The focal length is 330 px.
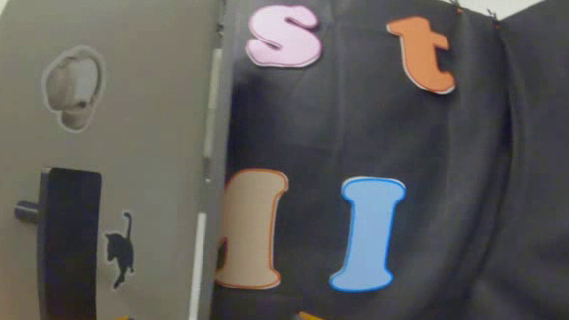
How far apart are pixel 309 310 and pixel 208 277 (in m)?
0.535

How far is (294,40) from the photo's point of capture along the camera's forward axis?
83.3 centimetres

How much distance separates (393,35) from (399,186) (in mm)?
500

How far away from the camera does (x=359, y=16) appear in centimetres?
86.1

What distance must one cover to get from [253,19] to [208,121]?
636mm

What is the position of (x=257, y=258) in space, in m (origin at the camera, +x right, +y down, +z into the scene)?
(-0.060, 0.272, 0.743)

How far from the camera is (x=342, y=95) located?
2.689 feet

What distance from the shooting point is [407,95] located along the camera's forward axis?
833 millimetres

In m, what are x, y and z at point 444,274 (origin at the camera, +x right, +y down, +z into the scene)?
(0.486, 0.350, 0.790)

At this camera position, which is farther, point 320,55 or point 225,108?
point 320,55

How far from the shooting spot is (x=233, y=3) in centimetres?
37.0

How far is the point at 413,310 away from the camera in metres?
0.773

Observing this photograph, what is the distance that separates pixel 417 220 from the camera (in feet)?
2.610

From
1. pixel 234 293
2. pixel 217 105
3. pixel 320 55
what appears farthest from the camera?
pixel 320 55

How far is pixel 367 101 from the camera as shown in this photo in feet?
2.699

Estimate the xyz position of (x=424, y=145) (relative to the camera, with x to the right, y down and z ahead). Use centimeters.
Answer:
(39.0, -5.1, 82.0)

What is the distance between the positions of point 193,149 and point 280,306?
0.612 m

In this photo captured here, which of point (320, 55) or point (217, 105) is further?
point (320, 55)

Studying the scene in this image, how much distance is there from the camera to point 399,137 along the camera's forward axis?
0.817 m

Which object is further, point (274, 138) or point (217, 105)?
point (274, 138)

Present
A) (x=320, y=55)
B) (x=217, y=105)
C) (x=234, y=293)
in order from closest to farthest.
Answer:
(x=217, y=105), (x=234, y=293), (x=320, y=55)

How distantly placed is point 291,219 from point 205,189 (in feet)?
1.511

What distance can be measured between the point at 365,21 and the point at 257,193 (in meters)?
0.659
